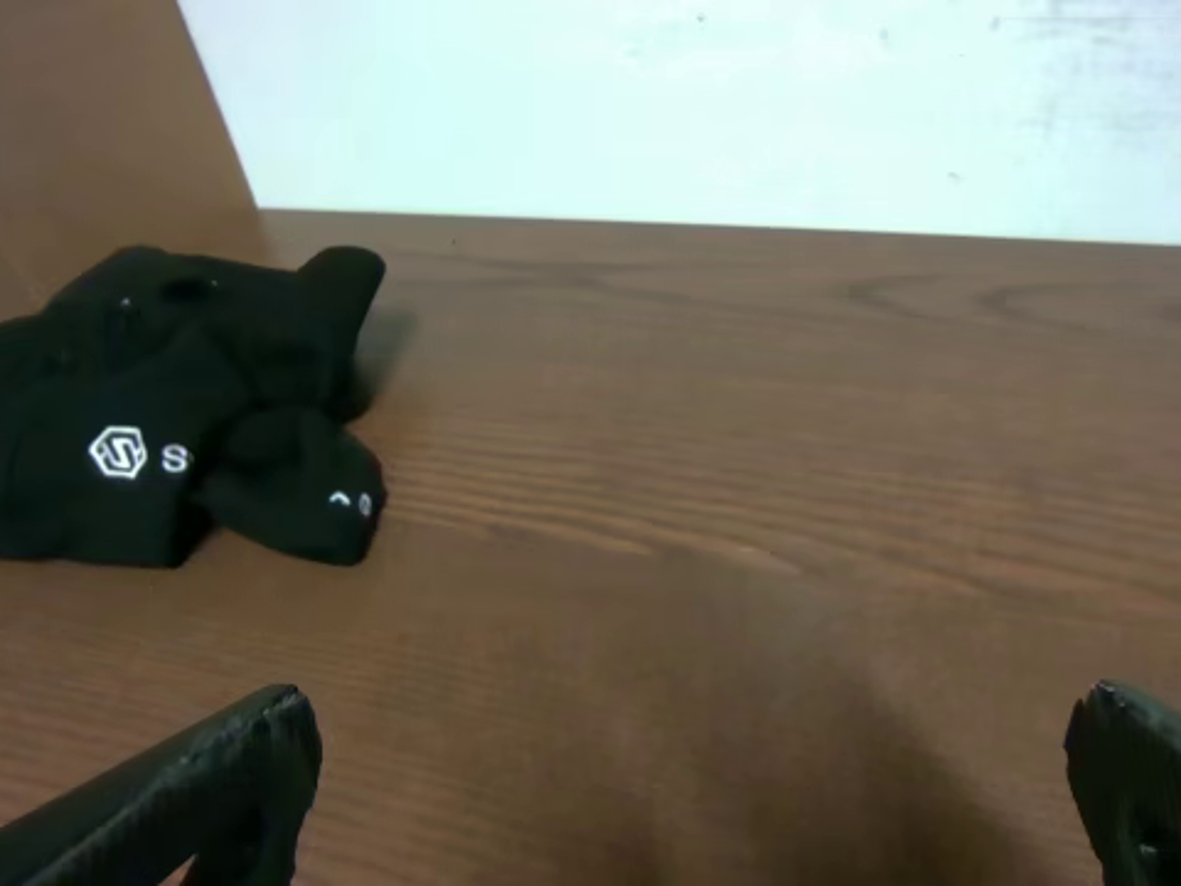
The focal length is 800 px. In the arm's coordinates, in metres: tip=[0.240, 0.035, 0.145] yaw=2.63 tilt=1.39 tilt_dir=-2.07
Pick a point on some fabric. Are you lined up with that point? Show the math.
Fabric: at (126, 419)
Spot straight below the gripper: below the image
Gap right in the image ≈ -0.241 m
Gap up in the image ≈ 0.213 m
Image right, in the arm's axes = (cos(yaw), sin(yaw)) = (cos(2.63), sin(2.63)) = (-0.872, 0.490)
Image up, in the arm's axes = (-sin(yaw), cos(yaw)) = (-0.490, -0.872)
Move = gap right × image right + gap up × image up = -0.241 × (-0.872, 0.490) + 0.213 × (-0.490, -0.872) = (0.106, -0.304) m
Target = tip + move = (0.240, 0.035) + (0.106, -0.304) = (0.346, -0.269) m
Length of the move = √(0.106² + (-0.304)²) = 0.322 m
Lined up (within 0.02 m)? 0.322 ≥ 0.02, so no
